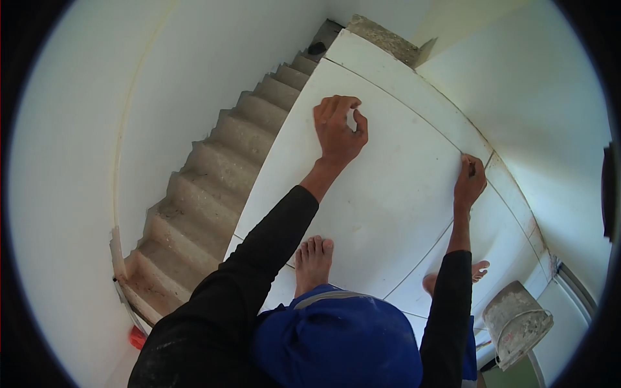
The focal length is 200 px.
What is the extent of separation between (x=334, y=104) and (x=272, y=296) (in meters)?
0.515

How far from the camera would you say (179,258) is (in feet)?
3.932

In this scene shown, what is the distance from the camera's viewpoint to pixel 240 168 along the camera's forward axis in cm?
147.0

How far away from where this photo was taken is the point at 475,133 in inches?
14.38

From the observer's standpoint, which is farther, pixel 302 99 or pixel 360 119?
pixel 302 99

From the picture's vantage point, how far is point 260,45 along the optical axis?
1.497 metres

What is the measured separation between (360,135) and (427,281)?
1.527 feet

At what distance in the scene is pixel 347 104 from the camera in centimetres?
31.5

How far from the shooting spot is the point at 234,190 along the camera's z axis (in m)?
1.443

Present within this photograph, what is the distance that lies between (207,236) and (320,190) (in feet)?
4.069

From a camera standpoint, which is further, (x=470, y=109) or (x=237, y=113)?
(x=237, y=113)

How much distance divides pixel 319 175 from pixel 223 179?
1.288 metres

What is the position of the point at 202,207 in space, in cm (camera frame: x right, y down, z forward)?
(-82.2, 11.1, 130.2)

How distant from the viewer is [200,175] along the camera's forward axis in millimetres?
1357

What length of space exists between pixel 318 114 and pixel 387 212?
0.275 m

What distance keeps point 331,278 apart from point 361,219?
0.207m

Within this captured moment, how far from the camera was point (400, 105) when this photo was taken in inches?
14.78

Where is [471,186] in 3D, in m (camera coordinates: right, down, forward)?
(0.343, -0.013, 0.333)

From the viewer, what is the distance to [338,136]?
0.329 m

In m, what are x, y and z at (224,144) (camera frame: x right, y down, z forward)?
(-0.727, -0.387, 1.471)
